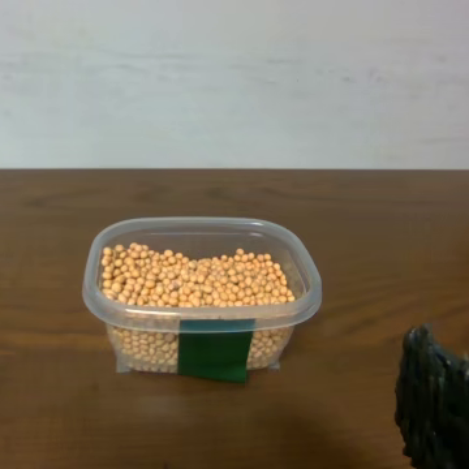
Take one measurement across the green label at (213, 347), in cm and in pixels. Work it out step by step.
Real size: about 4.5 cm
Opposite edges: (179, 343), (248, 351)
Size in pixels = sqrt((248 - 179)^2 + (351 - 343)^2) = 69 px
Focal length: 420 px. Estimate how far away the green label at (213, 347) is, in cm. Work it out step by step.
Distance = focal length * real size / size in pixels = 420 * 4.5 / 69 = 27.4 cm
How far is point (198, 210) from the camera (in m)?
0.52
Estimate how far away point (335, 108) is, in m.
0.60
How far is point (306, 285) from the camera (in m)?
0.29
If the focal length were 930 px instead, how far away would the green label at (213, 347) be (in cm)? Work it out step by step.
Distance = focal length * real size / size in pixels = 930 * 4.5 / 69 = 60.7 cm
